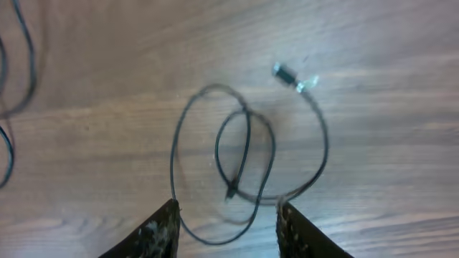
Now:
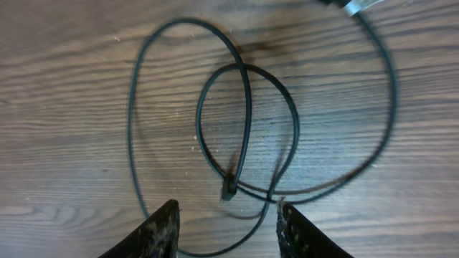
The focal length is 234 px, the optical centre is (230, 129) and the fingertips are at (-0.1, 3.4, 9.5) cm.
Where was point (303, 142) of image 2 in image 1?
[277, 161]
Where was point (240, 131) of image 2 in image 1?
[241, 152]
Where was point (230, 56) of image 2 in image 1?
[240, 108]
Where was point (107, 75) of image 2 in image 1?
[165, 116]
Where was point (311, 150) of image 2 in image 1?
[282, 166]
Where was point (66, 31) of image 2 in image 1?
[148, 88]
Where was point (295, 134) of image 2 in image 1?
[273, 153]
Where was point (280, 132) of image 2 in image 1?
[265, 153]
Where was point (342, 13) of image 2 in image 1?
[296, 92]
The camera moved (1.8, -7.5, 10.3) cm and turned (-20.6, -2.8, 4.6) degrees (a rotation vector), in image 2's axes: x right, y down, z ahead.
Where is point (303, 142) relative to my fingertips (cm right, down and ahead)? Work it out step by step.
In image 1: (277, 161)
Lens distortion: small
Corrected for the turn = (277, 161) rotated by (20.6, 2.8, -4.6) degrees = (289, 71)
Disparity in y = 71 - 142 = -71 px
Pixels from centre = 71 - 129 = -58 px
Depth = (focal length × move down - pixels from centre × move ahead) / disparity = (234 × (-7.5) - (-58) × 10.3) / (-71) = (-1755 - (-597.4)) / (-71) = -1157.6 / (-71) = 16.3 cm
Right of the camera = (x - centre x) × depth / focal length = (303 - 230) × 16.3 / 234 = 5.1 cm
Down from the camera = (y - centre y) × depth / focal length = (142 - 129) × 16.3 / 234 = 0.9 cm
From the fingertips = (right, down, depth) - fingertips = (5.1, 0.9, 16.3) - (-0.1, 3.4, 9.5) = (5.2, -2.5, 6.8) cm
If I closed now, would that point be between the fingertips? no
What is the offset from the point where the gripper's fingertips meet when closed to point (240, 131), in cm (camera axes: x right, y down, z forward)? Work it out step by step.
In image 1: (241, 152)
Lens distortion: small
Corrected for the turn = (241, 152) rotated by (20.6, 2.8, -4.6) degrees = (252, 65)
Disparity in y = 65 - 131 = -66 px
Pixels from centre = 65 - 129 = -64 px
Depth = (focal length × move down - pixels from centre × move ahead) / disparity = (234 × (-7.5) - (-64) × 10.3) / (-66) = (-1755 - (-659.2)) / (-66) = -1095.8 / (-66) = 16.6 cm
Right of the camera = (x - centre x) × depth / focal length = (240 - 230) × 16.6 / 234 = 0.7 cm
Down from the camera = (y - centre y) × depth / focal length = (131 - 129) × 16.6 / 234 = 0.1 cm
From the fingertips = (right, down, depth) - fingertips = (0.7, 0.1, 16.6) - (-0.1, 3.4, 9.5) = (0.8, -3.3, 7.1) cm
If I closed now, would that point be between the fingertips? no
